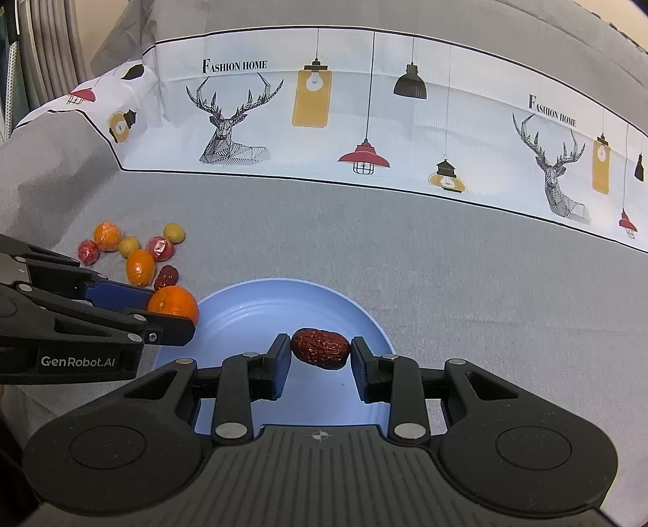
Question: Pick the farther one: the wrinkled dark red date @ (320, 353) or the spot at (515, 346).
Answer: spot at (515, 346)

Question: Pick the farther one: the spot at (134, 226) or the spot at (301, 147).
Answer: spot at (301, 147)

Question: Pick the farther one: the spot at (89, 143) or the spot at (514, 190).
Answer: spot at (514, 190)

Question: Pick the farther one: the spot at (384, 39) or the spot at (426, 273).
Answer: spot at (384, 39)

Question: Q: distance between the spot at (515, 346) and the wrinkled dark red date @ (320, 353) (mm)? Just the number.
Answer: 236

